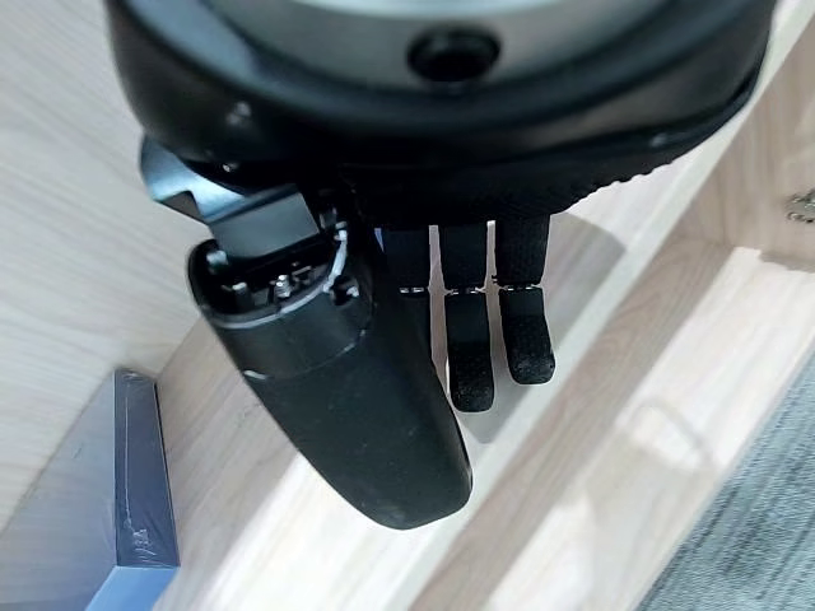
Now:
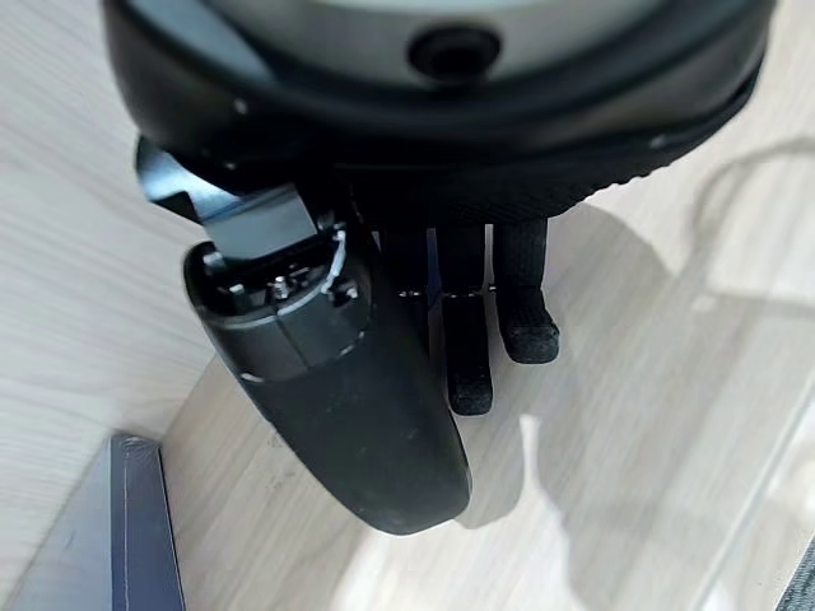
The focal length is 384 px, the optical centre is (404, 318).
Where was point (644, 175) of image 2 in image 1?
on the gripper
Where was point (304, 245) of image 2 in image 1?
on the gripper
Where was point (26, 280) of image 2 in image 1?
[48, 233]
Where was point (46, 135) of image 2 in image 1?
[69, 112]
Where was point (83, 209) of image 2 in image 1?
[97, 176]
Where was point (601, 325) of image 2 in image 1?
hidden
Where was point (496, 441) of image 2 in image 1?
hidden
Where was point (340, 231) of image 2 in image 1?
on the gripper
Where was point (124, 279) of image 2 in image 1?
[129, 238]
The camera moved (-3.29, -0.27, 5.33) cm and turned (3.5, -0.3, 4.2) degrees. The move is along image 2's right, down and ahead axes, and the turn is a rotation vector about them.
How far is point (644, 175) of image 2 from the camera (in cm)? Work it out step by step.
Match in image 1: it moves with the camera, so can't triangulate
Depth by eye ~ 6.5 cm
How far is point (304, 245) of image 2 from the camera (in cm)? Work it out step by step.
Match in image 1: it moves with the camera, so can't triangulate
Depth by eye ~ 5.9 cm
